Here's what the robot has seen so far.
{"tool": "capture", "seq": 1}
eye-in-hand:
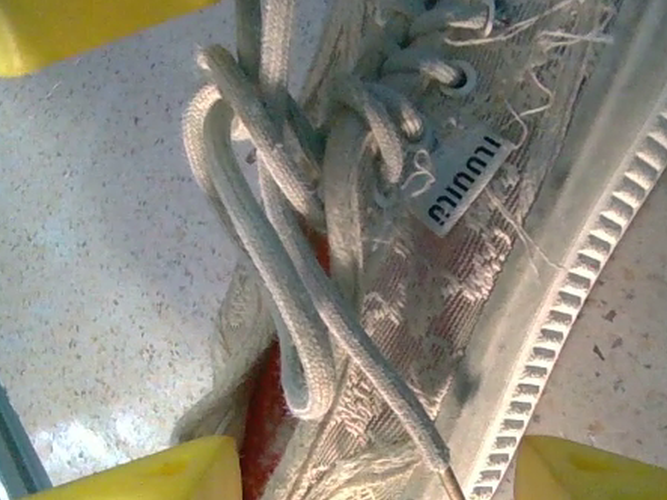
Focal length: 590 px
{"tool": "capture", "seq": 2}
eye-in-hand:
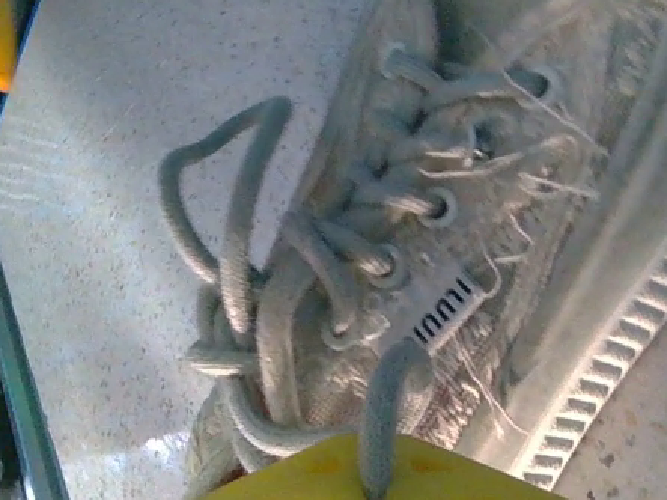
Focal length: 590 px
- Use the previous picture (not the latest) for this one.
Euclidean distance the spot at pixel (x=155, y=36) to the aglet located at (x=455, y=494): 264 mm
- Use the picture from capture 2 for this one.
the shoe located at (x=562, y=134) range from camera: 106 mm
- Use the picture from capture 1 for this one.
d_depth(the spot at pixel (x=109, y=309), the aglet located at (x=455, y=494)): 168 mm
